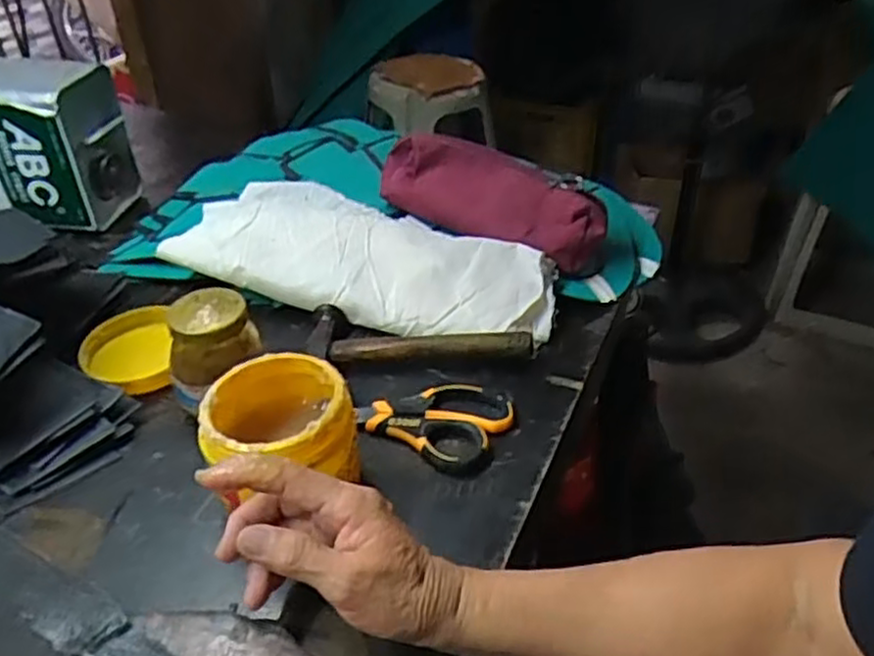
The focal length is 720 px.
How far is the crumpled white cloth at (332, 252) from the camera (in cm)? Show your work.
Endpoints: (201, 218), (553, 322)
Real size ≈ 34.9 cm
Apparent size = √((553 − 201)² + (322 − 218)²) = 367 px
Depth = focal length × real size / apparent size = 720 × 34.9 / 367 = 68.5 cm
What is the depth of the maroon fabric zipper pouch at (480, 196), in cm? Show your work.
Endpoints: (386, 157), (606, 238)
Real size ≈ 23.1 cm
Apparent size = √((606 − 386)² + (238 − 157)²) = 234 px
Depth = focal length × real size / apparent size = 720 × 23.1 / 234 = 71.1 cm
